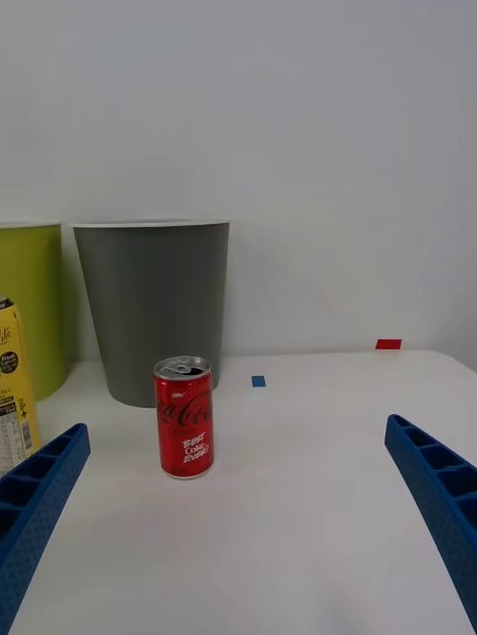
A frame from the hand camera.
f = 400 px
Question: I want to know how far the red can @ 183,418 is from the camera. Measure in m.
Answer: 0.359 m

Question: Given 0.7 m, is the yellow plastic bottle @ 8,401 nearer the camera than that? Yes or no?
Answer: yes

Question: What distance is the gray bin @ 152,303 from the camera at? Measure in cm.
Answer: 47.0 cm

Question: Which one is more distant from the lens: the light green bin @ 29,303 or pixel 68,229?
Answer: pixel 68,229

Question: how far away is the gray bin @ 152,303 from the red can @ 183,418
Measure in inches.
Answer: 6.4 in

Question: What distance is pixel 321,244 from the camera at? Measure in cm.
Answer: 65.1 cm

